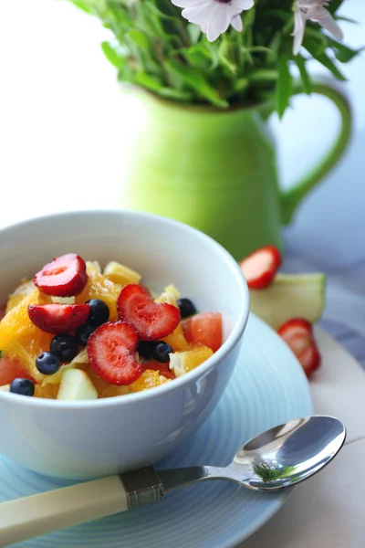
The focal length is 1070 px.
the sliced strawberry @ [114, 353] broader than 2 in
nope
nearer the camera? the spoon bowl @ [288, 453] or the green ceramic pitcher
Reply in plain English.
The spoon bowl, by the look of it.
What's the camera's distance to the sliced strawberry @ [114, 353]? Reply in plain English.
21 in or so.
